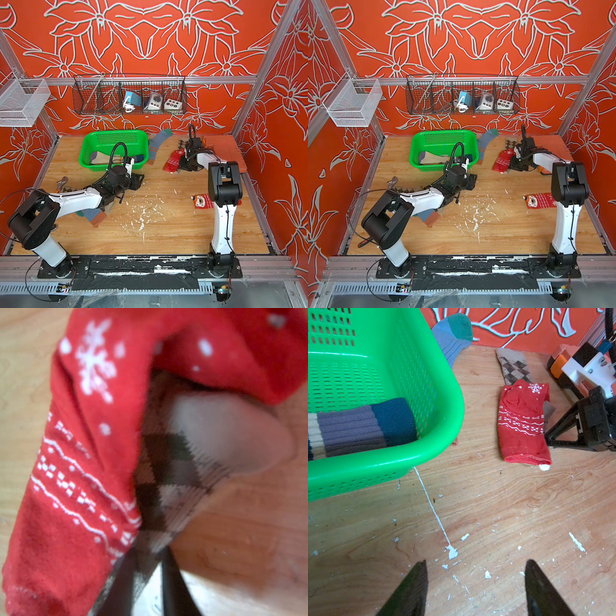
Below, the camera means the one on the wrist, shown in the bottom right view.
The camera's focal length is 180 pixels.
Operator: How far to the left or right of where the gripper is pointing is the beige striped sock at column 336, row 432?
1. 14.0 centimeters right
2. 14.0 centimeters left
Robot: 2. 14.0 centimeters left
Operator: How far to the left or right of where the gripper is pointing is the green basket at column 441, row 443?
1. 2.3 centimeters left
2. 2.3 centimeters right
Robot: 1. 2.3 centimeters left
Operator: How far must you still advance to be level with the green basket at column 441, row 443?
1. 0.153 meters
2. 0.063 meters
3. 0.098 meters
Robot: 2. 0.063 meters
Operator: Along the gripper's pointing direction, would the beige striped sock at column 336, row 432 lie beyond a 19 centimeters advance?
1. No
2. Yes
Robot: 1. No
